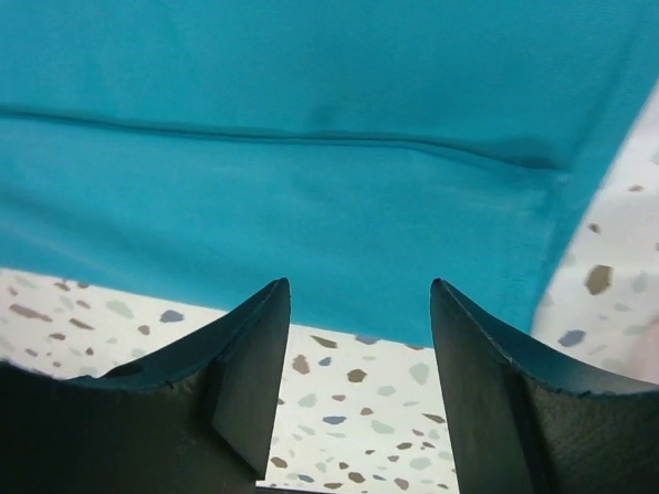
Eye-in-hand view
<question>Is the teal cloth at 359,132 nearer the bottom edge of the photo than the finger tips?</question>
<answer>No</answer>
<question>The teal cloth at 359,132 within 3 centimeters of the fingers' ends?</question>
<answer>No</answer>
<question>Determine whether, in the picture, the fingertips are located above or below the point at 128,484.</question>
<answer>Above</answer>
